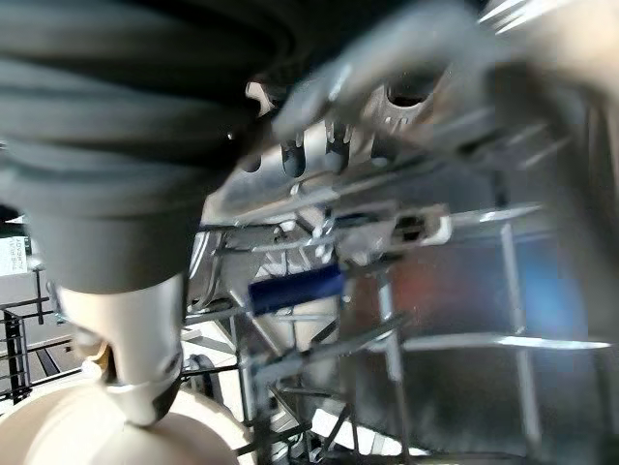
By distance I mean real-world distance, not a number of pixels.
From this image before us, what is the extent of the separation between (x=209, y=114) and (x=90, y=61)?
0.060 ft

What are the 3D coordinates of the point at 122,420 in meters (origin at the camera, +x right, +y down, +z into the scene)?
(-0.084, 0.084, 0.149)

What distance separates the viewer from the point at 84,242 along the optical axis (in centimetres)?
6.1

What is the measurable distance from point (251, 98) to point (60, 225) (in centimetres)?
4.5

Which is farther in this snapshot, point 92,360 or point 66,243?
point 92,360

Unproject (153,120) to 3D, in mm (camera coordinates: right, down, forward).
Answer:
(-24, -21, 51)

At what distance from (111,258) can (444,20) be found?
11.1 centimetres

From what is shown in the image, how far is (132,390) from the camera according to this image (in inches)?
3.60

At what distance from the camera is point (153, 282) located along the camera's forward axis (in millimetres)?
76

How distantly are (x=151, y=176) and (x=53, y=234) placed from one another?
24 millimetres

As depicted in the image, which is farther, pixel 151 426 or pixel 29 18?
pixel 151 426

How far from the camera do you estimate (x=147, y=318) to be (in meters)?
0.081

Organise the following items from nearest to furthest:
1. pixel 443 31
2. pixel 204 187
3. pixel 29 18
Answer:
1. pixel 29 18
2. pixel 204 187
3. pixel 443 31

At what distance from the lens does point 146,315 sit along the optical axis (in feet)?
0.264

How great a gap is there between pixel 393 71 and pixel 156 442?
0.167 m

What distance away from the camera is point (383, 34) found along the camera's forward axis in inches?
3.11

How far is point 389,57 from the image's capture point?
0.283ft

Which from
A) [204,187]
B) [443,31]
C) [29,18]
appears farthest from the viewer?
[443,31]

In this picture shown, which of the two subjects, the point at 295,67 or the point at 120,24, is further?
the point at 295,67

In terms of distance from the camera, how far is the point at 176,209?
6.3 cm

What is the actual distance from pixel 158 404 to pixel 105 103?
93 mm

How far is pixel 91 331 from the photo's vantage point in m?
0.081

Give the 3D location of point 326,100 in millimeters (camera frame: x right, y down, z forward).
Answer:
(10, -45, 95)
